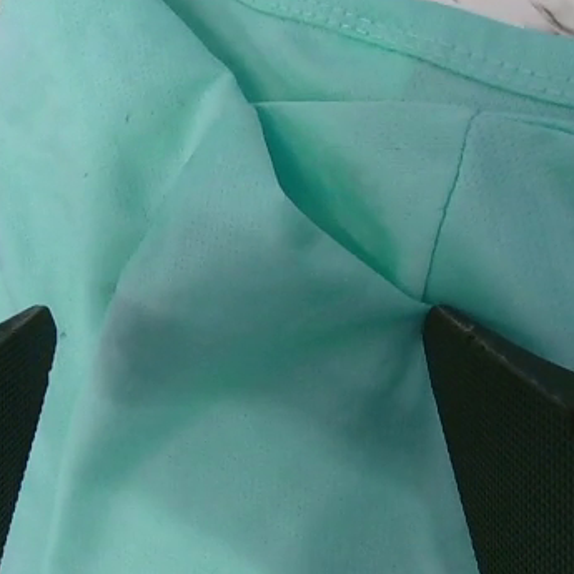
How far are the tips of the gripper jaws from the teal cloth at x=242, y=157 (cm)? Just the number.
3.9

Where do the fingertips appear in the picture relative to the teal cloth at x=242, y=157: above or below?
below

